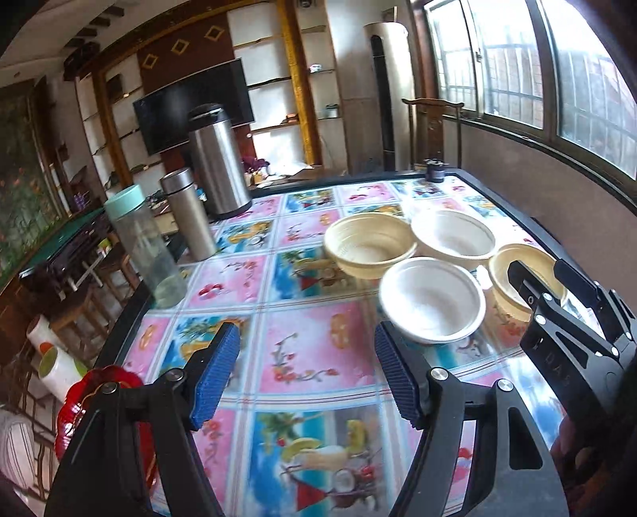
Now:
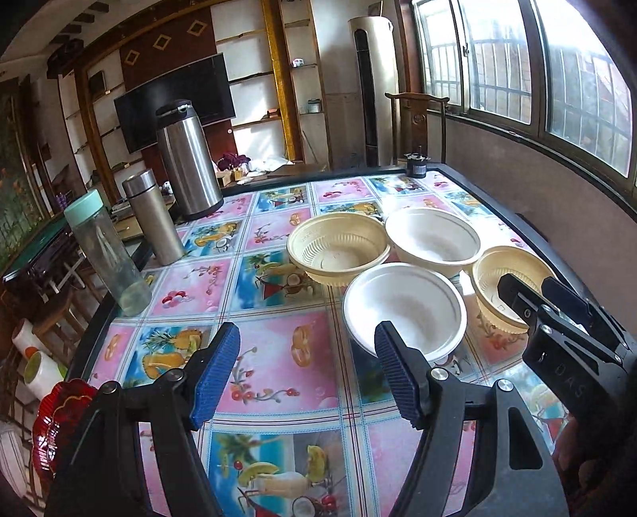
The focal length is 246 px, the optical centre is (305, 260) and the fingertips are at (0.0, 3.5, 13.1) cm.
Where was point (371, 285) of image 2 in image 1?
[400, 277]
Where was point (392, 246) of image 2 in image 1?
[418, 243]
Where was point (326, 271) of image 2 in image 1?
[361, 263]
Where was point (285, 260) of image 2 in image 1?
[319, 256]
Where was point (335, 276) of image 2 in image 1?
[368, 269]
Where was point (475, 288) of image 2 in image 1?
[492, 281]
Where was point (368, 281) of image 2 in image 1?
[397, 274]
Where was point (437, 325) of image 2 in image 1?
[459, 313]
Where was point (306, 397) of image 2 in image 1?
[345, 376]
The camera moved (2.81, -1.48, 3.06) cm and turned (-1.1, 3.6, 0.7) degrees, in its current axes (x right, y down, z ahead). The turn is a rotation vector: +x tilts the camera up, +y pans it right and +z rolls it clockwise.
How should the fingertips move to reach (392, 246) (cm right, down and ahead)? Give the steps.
In image 1: (418, 243)
Lens distortion: small
With the camera's turn undone = (418, 243) rotated by (1.1, -3.6, -0.7) degrees = (400, 238)
Parallax in x = 400 - 392 = 8 px, too small to triangulate
Estimated depth ≈ 30.2 cm
Right of the camera ≈ 11.1 cm
Down from the camera ≈ -1.8 cm
Offset = (right, down, depth) - fingertips = (11.1, -1.8, 30.2) - (0.0, 3.5, 13.1) = (11.1, -5.3, 17.1) cm
Between the fingers? no
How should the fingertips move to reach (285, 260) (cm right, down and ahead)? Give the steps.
In image 1: (319, 256)
Lens distortion: small
With the camera's turn undone = (319, 256) rotated by (1.1, -3.6, -0.7) degrees = (303, 251)
Parallax in x = 303 - 285 = 18 px
Pixels from centre = 303 - 305 = -2 px
Depth = (focal length · move right - pixels from centre · move ahead) / parallax = (246 · 2.81 - (-2) · 3.06) / 18 = (691.26 - (-6.12)) / 18 = 697.38 / 18 = 38.7 cm
Right of the camera = (x - centre x) · depth / focal length = (285 - 305) · 38.7 / 246 = -3.1 cm
Down from the camera = (y - centre y) · depth / focal length = (260 - 260) · 38.7 / 246 = 0.0 cm
Offset = (right, down, depth) - fingertips = (-3.1, 0.0, 38.7) - (0.0, 3.5, 13.1) = (-3.1, -3.5, 25.6) cm
Between the fingers? no
